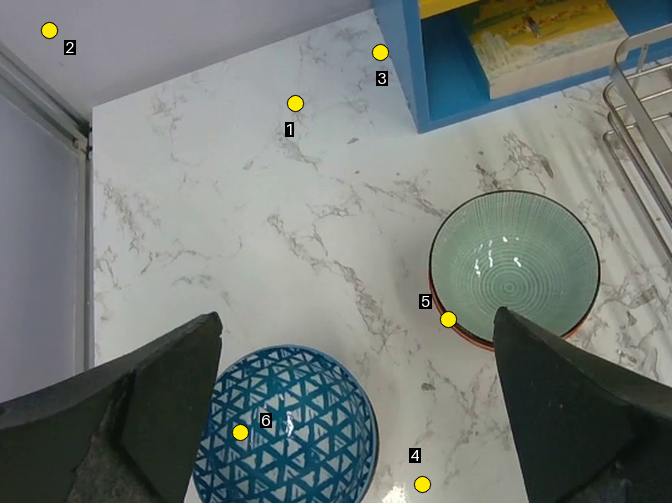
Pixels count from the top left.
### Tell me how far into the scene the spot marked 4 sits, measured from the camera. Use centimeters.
34.2

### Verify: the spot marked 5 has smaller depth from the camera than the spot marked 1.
Yes

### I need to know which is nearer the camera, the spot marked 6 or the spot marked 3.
spot marked 6

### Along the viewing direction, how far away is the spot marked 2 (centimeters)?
50.5

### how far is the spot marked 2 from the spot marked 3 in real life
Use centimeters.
34.2

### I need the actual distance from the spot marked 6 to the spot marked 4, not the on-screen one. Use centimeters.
13.9

